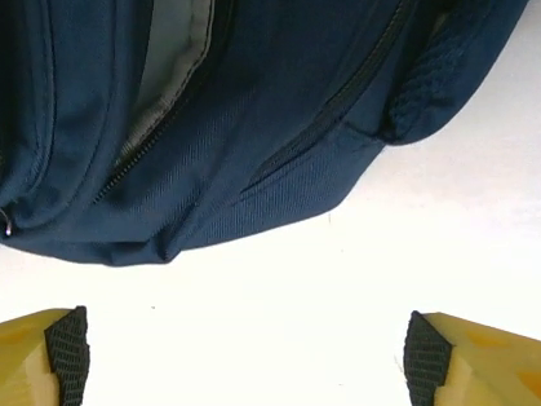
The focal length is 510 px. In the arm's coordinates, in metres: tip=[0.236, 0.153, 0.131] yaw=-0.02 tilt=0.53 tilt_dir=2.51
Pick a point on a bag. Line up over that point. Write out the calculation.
Bag: pixel (115, 54)
Going straight down, the gripper lands at: (374, 196)
Offset right in the image ≈ -0.041 m
Offset up in the image ≈ 0.052 m
Image right, in the arm's axes = (cos(yaw), sin(yaw)) = (cos(-0.02), sin(-0.02)) = (1.000, -0.020)
Image up, in the arm's axes = (-sin(yaw), cos(yaw)) = (0.020, 1.000)
Move = offset right × image right + offset up × image up = -0.041 × (1.000, -0.020) + 0.052 × (0.020, 1.000) = (-0.040, 0.053) m
Goal = tip + move = (0.236, 0.153) + (-0.040, 0.053) = (0.196, 0.206) m
Distance to move = √((-0.040)² + 0.053²) = 0.066 m
Already lined up (within 0.02 m)? 0.066 ≥ 0.02, so no
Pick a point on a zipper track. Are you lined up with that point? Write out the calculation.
Zipper track: pixel (355, 84)
Going straight down, the gripper lands at: (374, 196)
Offset right in the image ≈ 0.003 m
Offset up in the image ≈ 0.045 m
Image right, in the arm's axes = (cos(yaw), sin(yaw)) = (cos(-0.02), sin(-0.02)) = (1.000, -0.020)
Image up, in the arm's axes = (-sin(yaw), cos(yaw)) = (0.020, 1.000)
Move = offset right × image right + offset up × image up = 0.003 × (1.000, -0.020) + 0.045 × (0.020, 1.000) = (0.004, 0.045) m
Goal = tip + move = (0.236, 0.153) + (0.004, 0.045) = (0.240, 0.198) m
Distance to move = √(0.004² + 0.045²) = 0.045 m
Lined up (within 0.02 m)? 0.045 ≥ 0.02, so no
